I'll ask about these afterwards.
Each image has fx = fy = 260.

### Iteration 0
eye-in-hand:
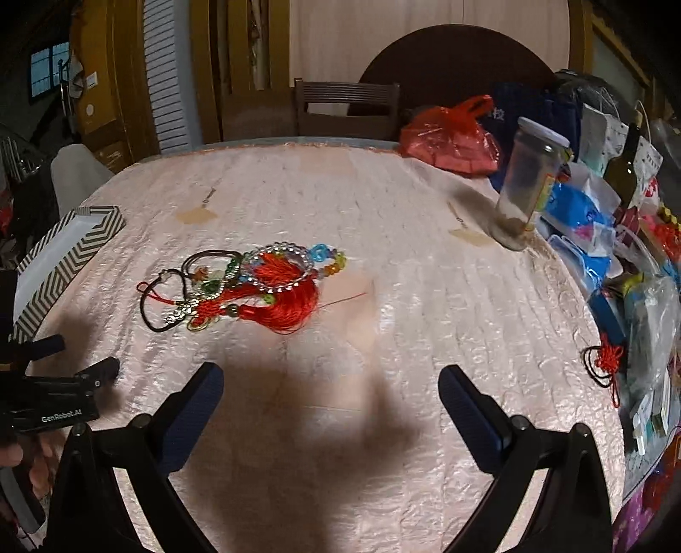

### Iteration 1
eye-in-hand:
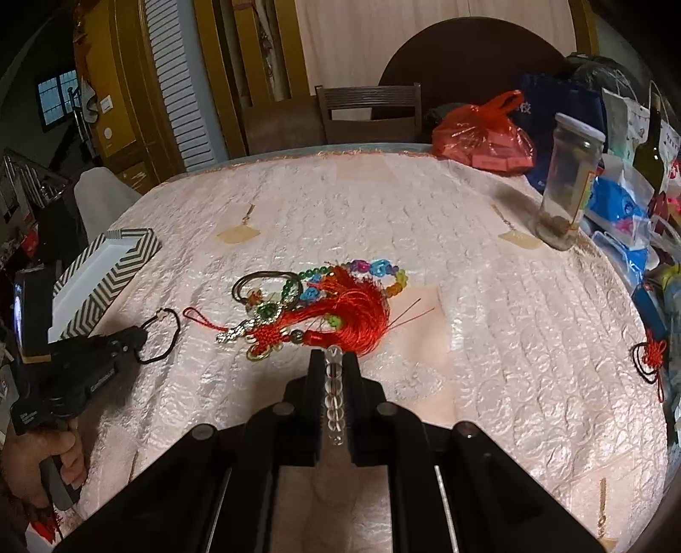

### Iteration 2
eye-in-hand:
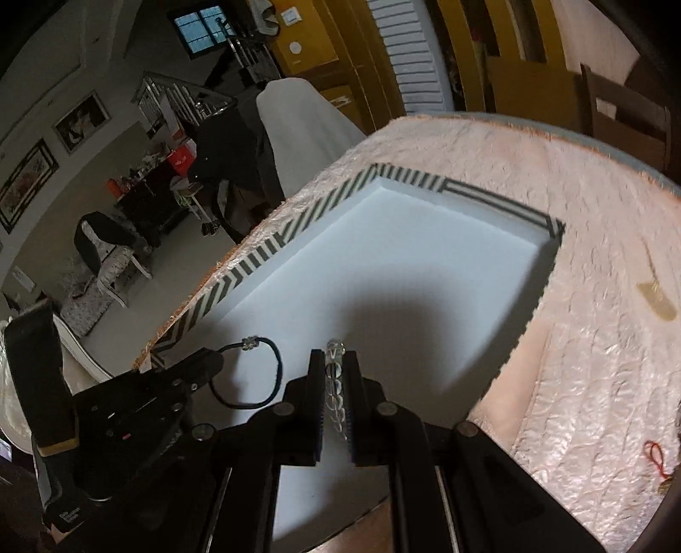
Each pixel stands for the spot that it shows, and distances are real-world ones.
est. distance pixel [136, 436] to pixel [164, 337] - 5.8 inches
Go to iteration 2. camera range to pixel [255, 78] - 99.3 inches
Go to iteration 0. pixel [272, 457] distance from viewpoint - 5.5 inches
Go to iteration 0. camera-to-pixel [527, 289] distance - 9.4 inches
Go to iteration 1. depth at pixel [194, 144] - 39.6 inches
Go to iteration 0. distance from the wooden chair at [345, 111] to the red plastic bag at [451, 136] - 31.8 inches
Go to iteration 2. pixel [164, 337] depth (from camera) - 8.7 inches
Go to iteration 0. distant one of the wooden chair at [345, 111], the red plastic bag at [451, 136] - the wooden chair
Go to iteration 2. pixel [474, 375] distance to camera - 5.6 inches
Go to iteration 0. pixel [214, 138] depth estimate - 38.8 inches
